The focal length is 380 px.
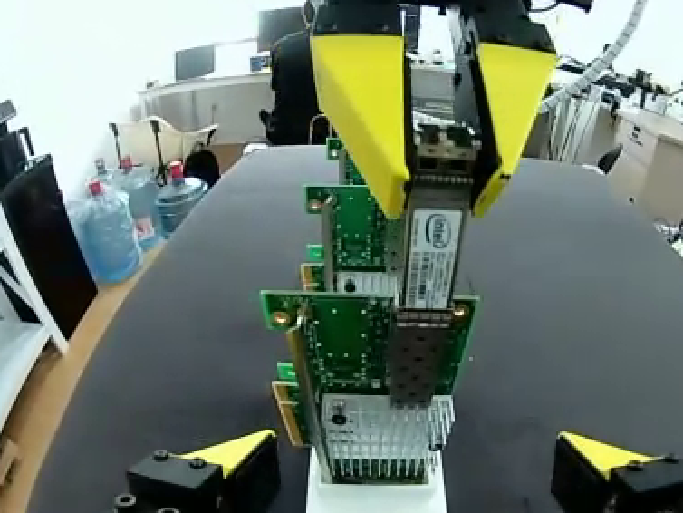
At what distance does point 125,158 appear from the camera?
5.884ft

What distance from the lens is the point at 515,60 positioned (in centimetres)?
8.2

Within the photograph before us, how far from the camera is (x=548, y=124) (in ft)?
7.798

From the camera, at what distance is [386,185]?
0.079 meters

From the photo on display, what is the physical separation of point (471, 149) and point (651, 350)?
33.0cm

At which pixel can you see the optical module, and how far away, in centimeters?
(433,243), 8.8 centimeters

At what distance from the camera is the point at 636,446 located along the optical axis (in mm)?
184

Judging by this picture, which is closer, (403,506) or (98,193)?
(403,506)

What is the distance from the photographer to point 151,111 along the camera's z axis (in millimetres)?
2633

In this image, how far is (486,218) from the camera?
1.498 ft

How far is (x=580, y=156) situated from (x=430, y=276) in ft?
8.338

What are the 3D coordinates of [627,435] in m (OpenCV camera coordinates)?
(0.201, 0.127, 0.193)

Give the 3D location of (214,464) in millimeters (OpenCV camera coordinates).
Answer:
(-31, 46, 74)

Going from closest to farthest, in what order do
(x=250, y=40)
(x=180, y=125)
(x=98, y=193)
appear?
(x=98, y=193) → (x=250, y=40) → (x=180, y=125)

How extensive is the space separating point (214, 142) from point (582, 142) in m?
2.945

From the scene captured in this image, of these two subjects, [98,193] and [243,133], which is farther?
[243,133]

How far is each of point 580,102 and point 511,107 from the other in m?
2.603

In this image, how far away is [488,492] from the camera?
182mm
